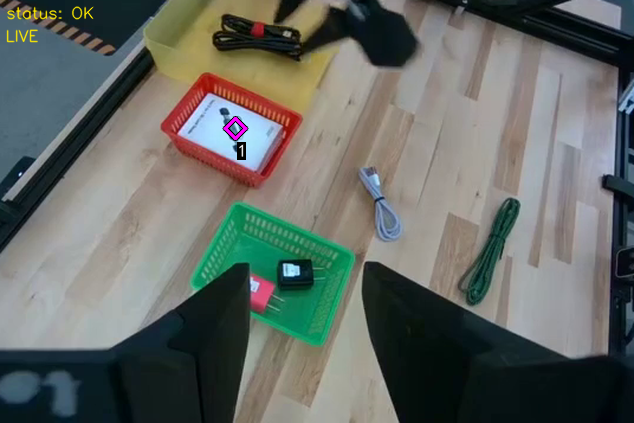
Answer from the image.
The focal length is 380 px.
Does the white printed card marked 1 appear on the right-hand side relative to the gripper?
No
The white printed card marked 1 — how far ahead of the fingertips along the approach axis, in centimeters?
42.3
